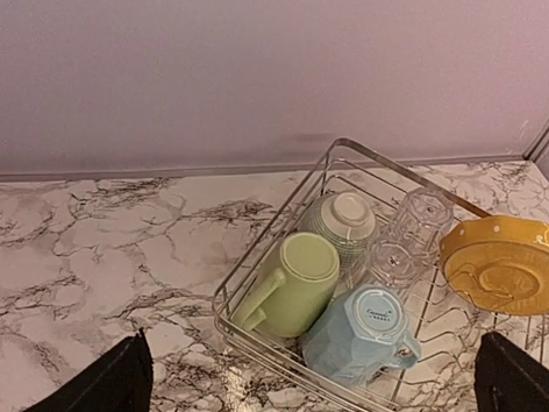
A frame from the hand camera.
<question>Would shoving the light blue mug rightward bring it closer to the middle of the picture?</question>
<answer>no</answer>
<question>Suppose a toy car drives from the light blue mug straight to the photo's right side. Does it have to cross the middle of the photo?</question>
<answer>no</answer>
